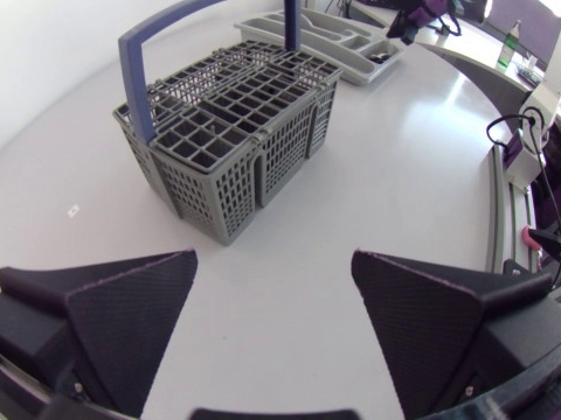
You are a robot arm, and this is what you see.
**Question:** distance from the basket @ (228,130) to point (361,237) in centimeters? Number only.
**Answer:** 18.6

**Question:** how far away is the basket @ (228,130) from the camera in this shot
(Unit: centimeters) Number only.
**Answer:** 19.5

**Question:** Compute the depth of point (435,112) in camera coordinates. (Unit: centimeters) Number only.
**Answer:** 44.9

**Question:** what is distance between point (90,263) and point (81,18)
(Unit: centimeters) Number only.
**Answer:** 58.0

**Question:** Find the depth of point (272,291). (Unit: centimeters) Number only.
**Answer:** 25.1

**Question:** Distance from camera to point (450,200): does it exceed 51 cm? (Y/N)
**Answer:** N

**Question:** Point (90,263) is how far from the camera in centimeters? Number only.
**Answer:** 24.7

**Question:** From the camera, how far is point (361,237) in centimeters? Number only.
**Answer:** 28.8

